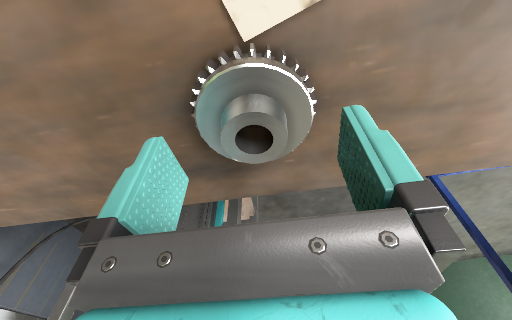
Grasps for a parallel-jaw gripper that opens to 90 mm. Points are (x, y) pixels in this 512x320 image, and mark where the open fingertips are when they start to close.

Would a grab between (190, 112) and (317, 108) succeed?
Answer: Yes

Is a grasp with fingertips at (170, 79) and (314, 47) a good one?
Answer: No

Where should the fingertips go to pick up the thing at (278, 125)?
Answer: [[190, 110], [317, 110]]

